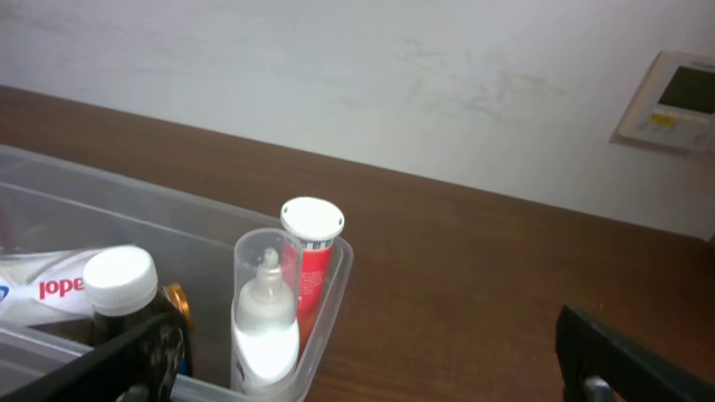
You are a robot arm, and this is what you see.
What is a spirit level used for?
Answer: A spirit level is used to check whether a surface is perfectly horizontal or vertical.
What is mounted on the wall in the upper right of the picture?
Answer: A white control panel with a dark screen
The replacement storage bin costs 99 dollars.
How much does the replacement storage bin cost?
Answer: The replacement storage bin costs 99 dollars.
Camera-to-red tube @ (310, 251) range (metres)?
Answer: approx. 0.190 metres
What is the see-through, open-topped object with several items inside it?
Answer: A clear plastic bin
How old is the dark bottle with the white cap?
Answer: Can't tell from the photo
